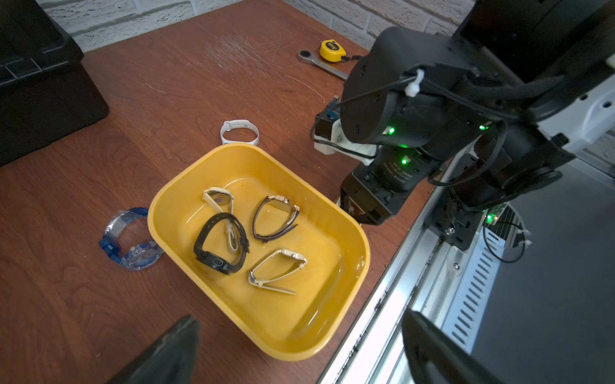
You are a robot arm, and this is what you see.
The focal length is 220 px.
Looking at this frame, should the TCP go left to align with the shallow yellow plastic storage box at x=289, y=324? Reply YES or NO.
YES
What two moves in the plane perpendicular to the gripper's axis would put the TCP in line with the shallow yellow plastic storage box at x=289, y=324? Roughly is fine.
17 millimeters left and 158 millimeters down
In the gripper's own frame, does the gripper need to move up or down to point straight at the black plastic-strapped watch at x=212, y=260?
down
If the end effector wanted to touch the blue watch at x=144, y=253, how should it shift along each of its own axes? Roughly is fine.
188 millimeters left, 84 millimeters down and 136 millimeters forward
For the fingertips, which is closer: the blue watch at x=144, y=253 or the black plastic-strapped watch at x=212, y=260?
the black plastic-strapped watch
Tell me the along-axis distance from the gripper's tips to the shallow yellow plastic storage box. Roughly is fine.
103 millimeters
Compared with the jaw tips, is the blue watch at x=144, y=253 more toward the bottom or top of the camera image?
top
